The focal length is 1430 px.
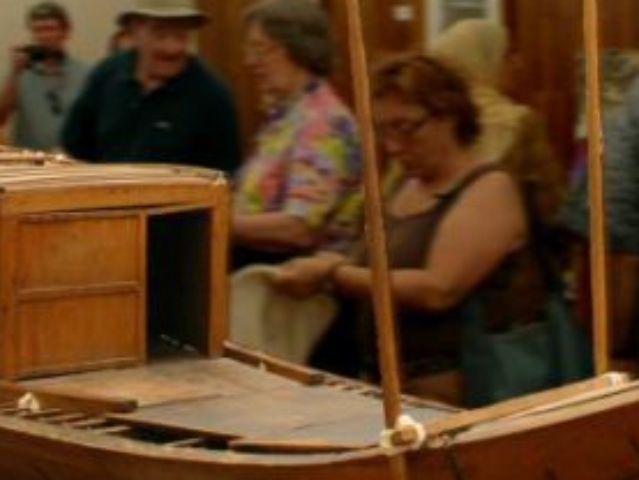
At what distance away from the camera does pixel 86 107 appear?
13.9 feet

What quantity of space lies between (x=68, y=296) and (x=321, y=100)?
4.46 ft

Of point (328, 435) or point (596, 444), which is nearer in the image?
point (596, 444)

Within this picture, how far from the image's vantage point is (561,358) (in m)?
2.81

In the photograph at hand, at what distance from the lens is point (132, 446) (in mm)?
1615

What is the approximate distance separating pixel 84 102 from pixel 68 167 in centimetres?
193

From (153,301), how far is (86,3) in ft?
21.6

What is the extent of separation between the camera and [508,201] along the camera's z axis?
2754 mm

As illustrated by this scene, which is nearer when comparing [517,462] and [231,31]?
[517,462]

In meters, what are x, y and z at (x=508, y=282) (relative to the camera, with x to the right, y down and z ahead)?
(0.37, 0.08, 2.80)

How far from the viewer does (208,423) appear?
5.76ft

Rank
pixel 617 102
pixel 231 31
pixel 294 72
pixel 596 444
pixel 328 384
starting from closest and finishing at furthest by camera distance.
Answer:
1. pixel 596 444
2. pixel 328 384
3. pixel 294 72
4. pixel 617 102
5. pixel 231 31

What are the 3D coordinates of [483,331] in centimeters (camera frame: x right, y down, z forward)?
(32, 18, 279)

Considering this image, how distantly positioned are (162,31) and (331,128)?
79 cm

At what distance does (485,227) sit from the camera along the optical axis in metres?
2.72

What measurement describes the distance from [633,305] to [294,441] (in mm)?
1219

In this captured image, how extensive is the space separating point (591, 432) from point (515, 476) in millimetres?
93

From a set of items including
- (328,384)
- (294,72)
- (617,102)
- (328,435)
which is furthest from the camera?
(617,102)

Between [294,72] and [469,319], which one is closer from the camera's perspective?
[469,319]

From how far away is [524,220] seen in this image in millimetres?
2778

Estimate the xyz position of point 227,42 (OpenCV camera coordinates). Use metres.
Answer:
(-0.53, -1.14, 8.40)

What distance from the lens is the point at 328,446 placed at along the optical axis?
4.75 ft

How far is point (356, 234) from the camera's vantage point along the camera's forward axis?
3.21 m
